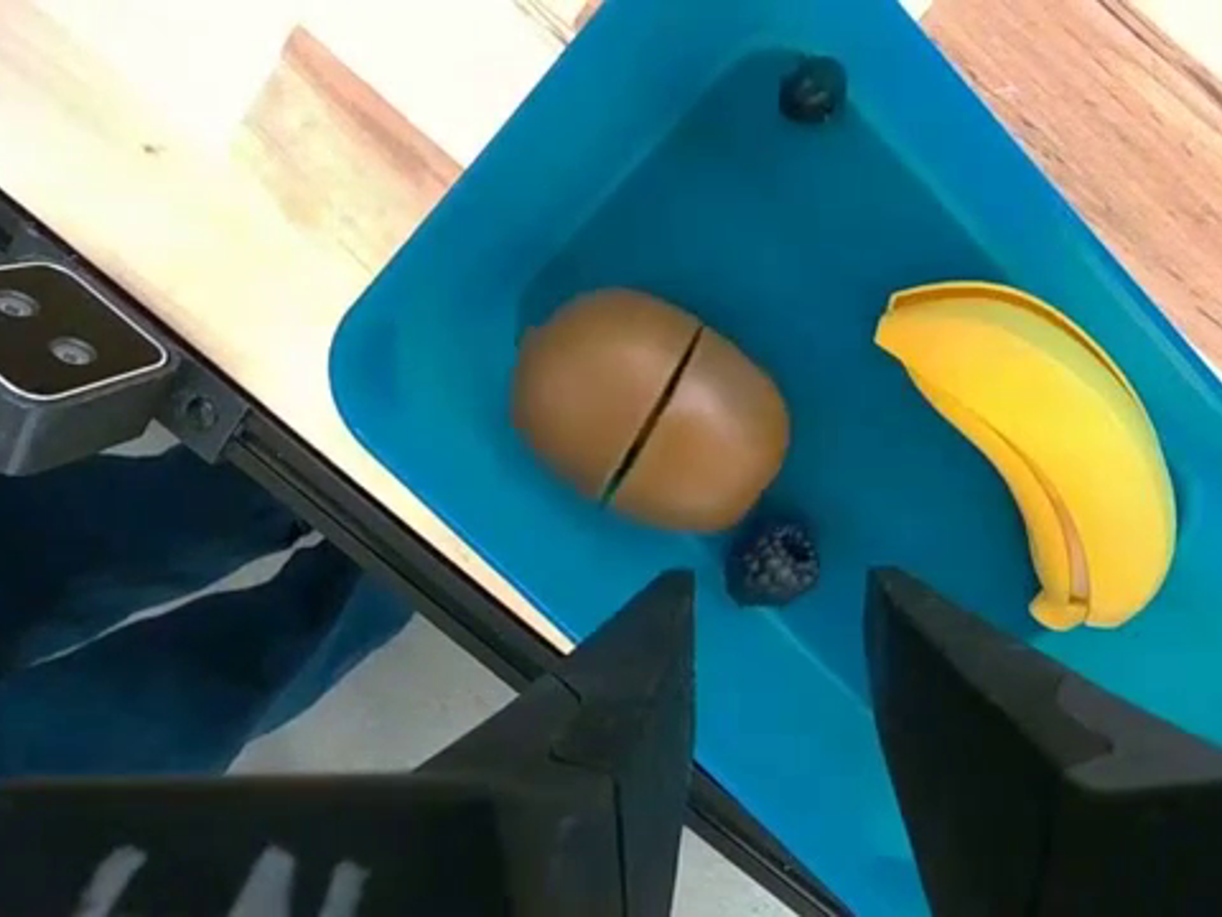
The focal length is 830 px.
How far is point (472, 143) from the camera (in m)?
0.21
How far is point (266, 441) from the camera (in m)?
0.24
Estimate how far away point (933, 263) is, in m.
0.20
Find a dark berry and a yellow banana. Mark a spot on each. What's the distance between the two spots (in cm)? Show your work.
Dark berry: pixel (775, 564), depth: about 21.1 cm
Yellow banana: pixel (1022, 383), depth: about 17.7 cm
Offset in the image plane: about 6.6 cm
Depth offset = 21.1 - 17.7 = 3.4 cm
Total distance = sqrt(offset in the image plane^2 + depth offset^2) = sqrt(6.6^2 + 3.4^2) = 7.4 cm
